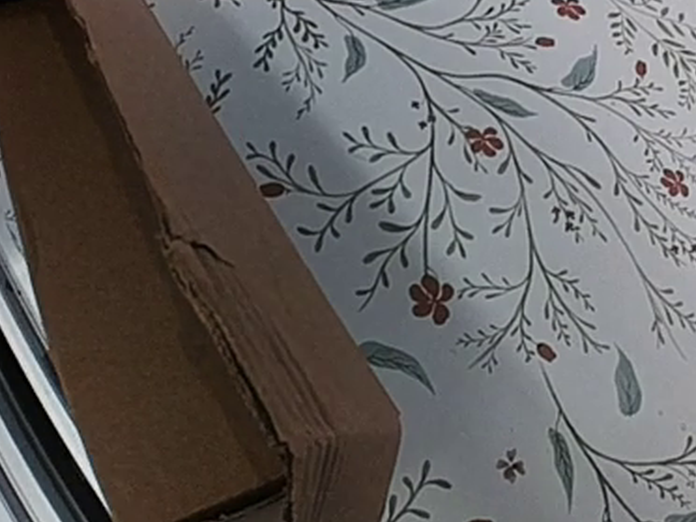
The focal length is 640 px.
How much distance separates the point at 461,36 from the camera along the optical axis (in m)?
0.283

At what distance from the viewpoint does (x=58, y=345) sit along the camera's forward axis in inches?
4.71

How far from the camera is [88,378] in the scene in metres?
0.116

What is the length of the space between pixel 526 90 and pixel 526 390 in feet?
0.437

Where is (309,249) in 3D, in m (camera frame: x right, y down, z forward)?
(-0.015, -0.004, 0.249)

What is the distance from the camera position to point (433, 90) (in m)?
0.273

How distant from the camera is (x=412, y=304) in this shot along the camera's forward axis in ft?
0.788

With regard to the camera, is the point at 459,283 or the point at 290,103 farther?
the point at 290,103

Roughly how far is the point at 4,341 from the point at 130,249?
0.544 ft

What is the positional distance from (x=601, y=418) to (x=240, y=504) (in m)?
0.163

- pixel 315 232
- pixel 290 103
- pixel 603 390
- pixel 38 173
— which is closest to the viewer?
pixel 38 173

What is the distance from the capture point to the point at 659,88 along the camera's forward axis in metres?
0.272

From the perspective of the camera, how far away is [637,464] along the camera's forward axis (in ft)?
0.707

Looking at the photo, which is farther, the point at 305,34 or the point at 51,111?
the point at 305,34

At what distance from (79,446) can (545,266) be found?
0.201 metres

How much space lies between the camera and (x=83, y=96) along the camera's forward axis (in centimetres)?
15.3

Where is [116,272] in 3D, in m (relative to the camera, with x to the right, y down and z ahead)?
(-0.049, 0.003, 0.128)

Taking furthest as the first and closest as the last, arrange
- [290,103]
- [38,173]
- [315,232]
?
[290,103], [315,232], [38,173]

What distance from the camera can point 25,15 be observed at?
171 mm

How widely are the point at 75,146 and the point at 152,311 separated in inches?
2.01

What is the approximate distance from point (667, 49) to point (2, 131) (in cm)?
29.3

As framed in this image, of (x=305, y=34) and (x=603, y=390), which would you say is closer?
(x=603, y=390)

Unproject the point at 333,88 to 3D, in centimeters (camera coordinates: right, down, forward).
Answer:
(-0.6, -7.6, 27.5)
